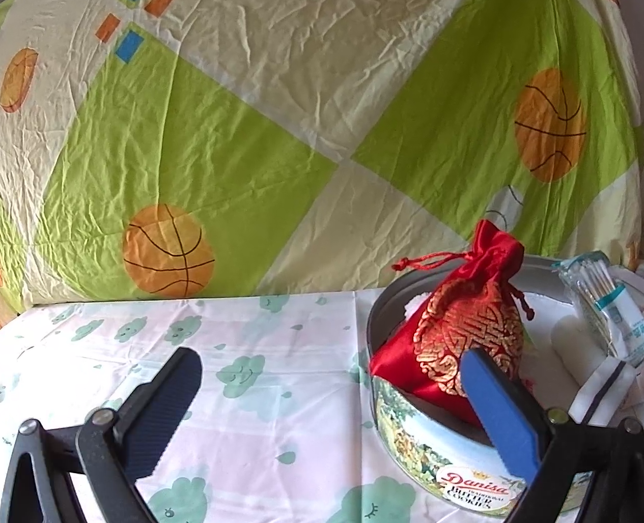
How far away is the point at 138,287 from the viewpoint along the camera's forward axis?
1.368 feet

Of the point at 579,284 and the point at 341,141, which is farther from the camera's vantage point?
the point at 341,141

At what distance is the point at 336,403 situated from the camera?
22.9 centimetres

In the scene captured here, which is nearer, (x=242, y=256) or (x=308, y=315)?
(x=308, y=315)

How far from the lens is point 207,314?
397mm

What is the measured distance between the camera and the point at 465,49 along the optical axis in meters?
0.283

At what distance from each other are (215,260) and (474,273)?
328 millimetres

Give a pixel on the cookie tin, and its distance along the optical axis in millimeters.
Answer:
[445, 448], 119 millimeters

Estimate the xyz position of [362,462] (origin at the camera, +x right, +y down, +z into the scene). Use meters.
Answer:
(0.026, 0.131, 0.172)

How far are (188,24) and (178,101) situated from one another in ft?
0.343

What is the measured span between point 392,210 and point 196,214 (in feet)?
0.803

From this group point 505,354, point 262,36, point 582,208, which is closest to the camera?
point 505,354

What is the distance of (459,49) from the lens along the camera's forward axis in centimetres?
28.3

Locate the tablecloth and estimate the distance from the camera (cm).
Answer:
(247, 402), 23.7 cm

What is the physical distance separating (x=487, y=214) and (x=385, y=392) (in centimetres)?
30.6

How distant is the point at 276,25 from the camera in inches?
10.84

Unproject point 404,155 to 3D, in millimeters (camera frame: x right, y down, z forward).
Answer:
(99, -127, 349)

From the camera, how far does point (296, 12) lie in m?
0.269

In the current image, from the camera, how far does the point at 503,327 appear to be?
0.140 m
